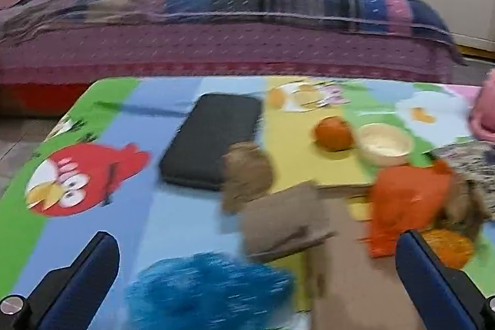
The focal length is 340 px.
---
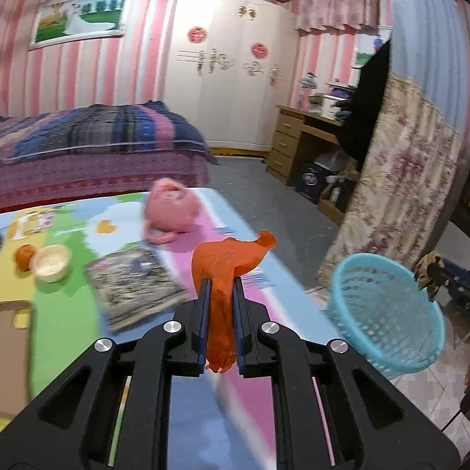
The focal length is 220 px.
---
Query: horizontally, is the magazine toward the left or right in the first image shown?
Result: right
